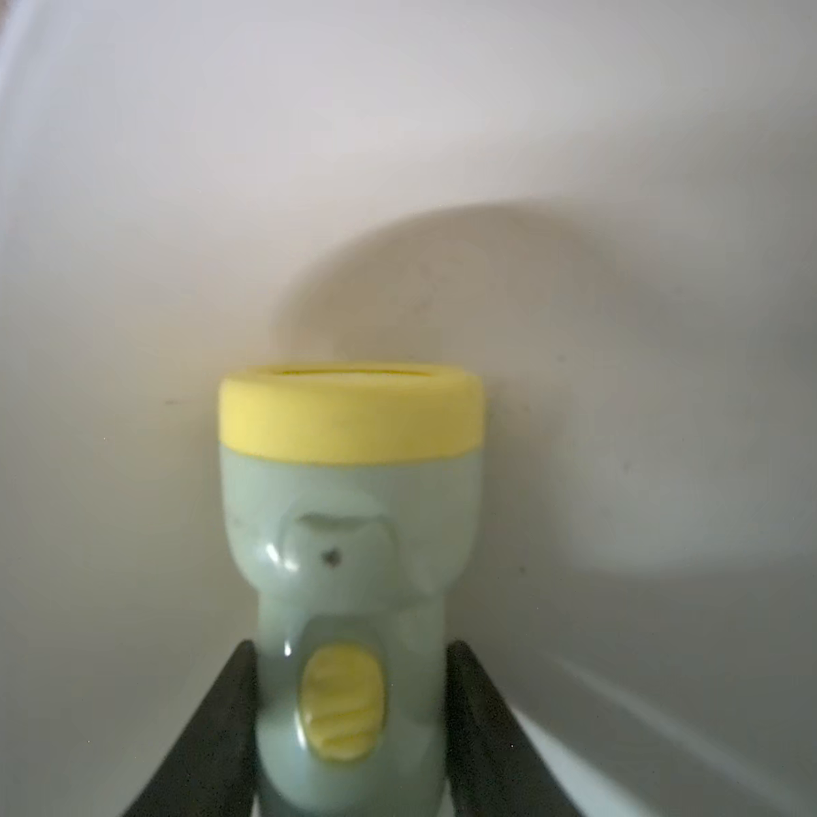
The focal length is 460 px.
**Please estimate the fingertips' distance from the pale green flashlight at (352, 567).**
Close to 4.4 centimeters.

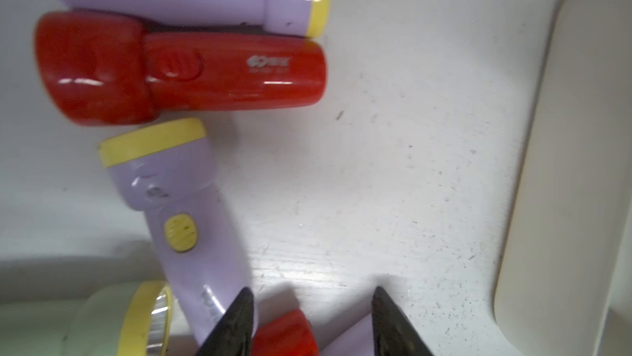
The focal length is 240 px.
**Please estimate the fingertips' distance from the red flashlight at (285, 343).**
Close to 7.8 centimeters.

